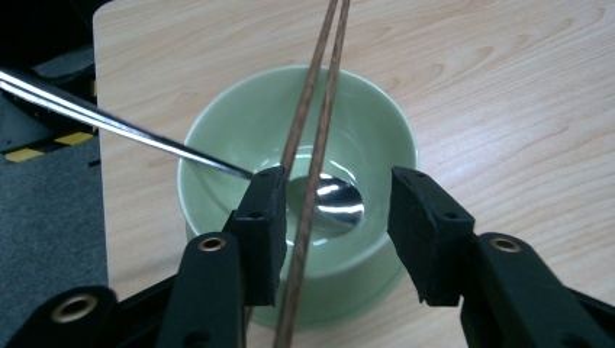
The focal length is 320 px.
measured depth of point 64,254 (mm)	948
sensor-to-point 64,257 distance (mm)	944
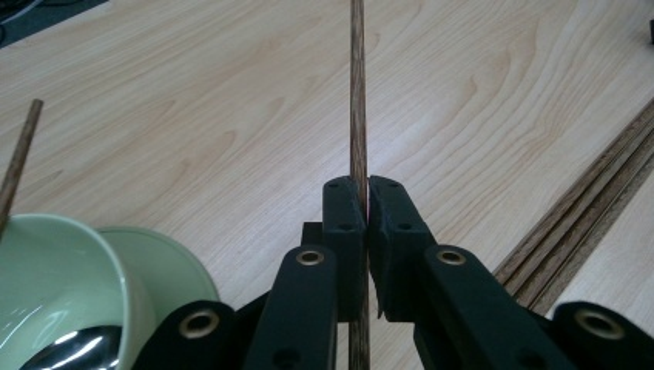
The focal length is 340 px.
measured depth of point 543,168 (mm)	309
sensor-to-point 431,108 distance (mm)	343
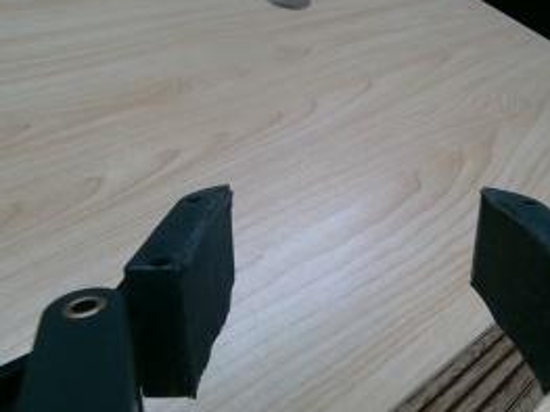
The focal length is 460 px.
measured depth of point 120,214 (mm)	305
sensor-to-point 247,266 distance (mm)	308
